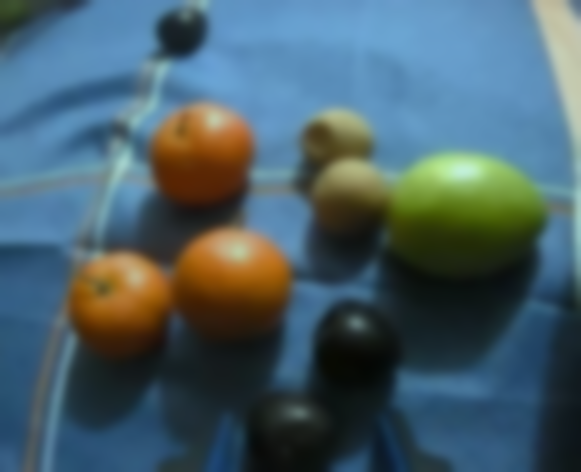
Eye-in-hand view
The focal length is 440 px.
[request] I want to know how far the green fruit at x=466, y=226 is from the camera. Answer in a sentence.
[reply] It's roughly 115 mm from the lens.
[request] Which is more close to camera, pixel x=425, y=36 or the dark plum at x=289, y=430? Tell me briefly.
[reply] Should be the dark plum at x=289, y=430.
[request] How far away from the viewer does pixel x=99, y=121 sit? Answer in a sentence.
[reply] It's roughly 208 mm from the lens.
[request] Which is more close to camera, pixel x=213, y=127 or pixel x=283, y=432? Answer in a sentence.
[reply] Pixel x=283, y=432 is nearer the lens.
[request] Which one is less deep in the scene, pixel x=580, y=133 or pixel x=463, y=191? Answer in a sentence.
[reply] It looks like pixel x=463, y=191 is nearer.
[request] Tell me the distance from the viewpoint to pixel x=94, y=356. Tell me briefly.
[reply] 149 mm, roughly.
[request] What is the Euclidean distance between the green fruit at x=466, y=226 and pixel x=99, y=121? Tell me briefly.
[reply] ~184 mm
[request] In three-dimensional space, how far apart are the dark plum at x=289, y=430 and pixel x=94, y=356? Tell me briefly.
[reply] Close to 85 mm.
